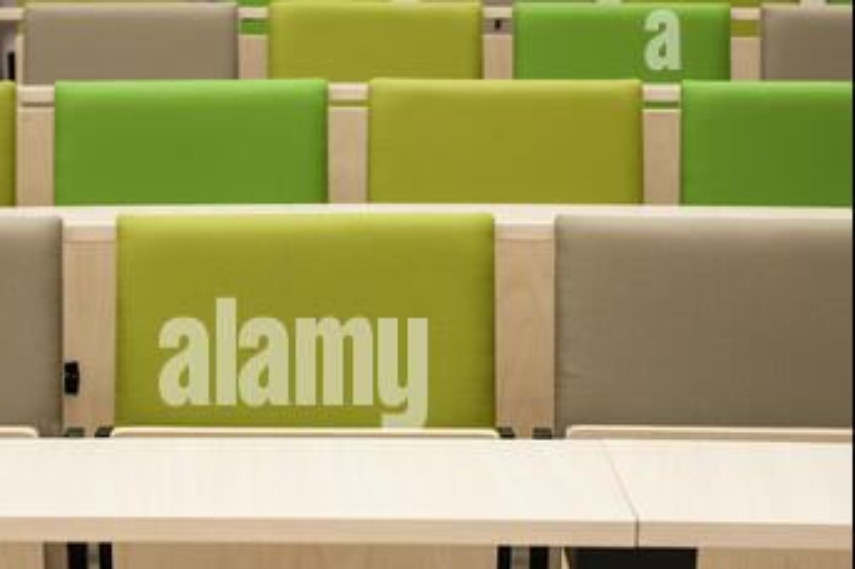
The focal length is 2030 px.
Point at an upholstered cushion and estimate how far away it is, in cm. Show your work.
Position in the image: (301, 284)
Endpoints: (118, 319), (490, 319)
Size in the image = 490 - 118 = 372 px
True size: about 47.0 cm
Distance = focal length * true size / size in the image = 2030 * 47.0 / 372 = 256.5 cm
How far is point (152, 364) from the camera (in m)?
2.57
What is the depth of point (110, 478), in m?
1.92
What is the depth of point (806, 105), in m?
3.05
